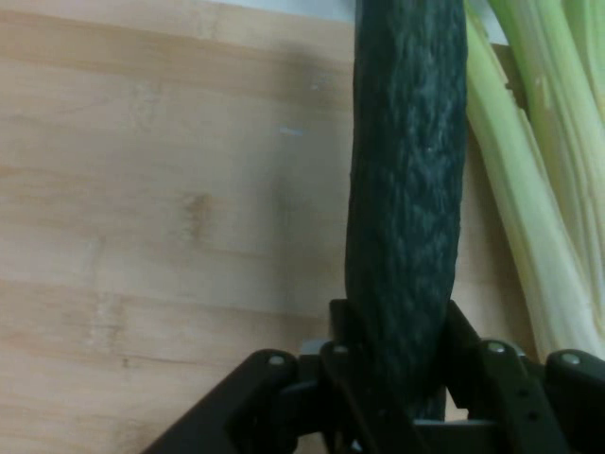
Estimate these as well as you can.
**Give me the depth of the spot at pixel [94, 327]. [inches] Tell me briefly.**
The camera sees the spot at pixel [94, 327] at a depth of 9.3in.

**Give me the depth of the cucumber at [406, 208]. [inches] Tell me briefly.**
The camera sees the cucumber at [406, 208] at a depth of 5.9in.

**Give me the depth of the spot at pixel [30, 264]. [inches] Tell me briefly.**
The camera sees the spot at pixel [30, 264] at a depth of 9.6in.

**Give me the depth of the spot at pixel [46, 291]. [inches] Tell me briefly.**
The camera sees the spot at pixel [46, 291] at a depth of 9.5in.

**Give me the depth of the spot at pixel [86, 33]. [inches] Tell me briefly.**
The camera sees the spot at pixel [86, 33] at a depth of 10.6in.

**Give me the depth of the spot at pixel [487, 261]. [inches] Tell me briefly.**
The camera sees the spot at pixel [487, 261] at a depth of 10.2in.

